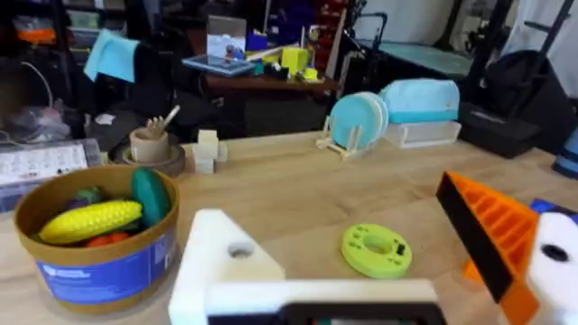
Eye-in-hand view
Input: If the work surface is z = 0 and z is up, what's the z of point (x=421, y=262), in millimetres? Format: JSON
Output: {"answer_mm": 0}
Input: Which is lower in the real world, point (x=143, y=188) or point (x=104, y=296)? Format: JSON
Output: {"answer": "point (x=104, y=296)"}
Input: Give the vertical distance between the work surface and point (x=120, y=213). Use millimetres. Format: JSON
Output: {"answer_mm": 82}
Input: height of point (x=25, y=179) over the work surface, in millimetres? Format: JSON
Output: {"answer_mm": 37}
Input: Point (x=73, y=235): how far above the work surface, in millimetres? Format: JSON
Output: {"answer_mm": 73}
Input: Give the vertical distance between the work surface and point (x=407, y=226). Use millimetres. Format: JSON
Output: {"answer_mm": 0}
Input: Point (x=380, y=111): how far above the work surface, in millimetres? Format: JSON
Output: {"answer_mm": 104}
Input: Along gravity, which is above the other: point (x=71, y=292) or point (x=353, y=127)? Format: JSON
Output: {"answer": "point (x=353, y=127)"}
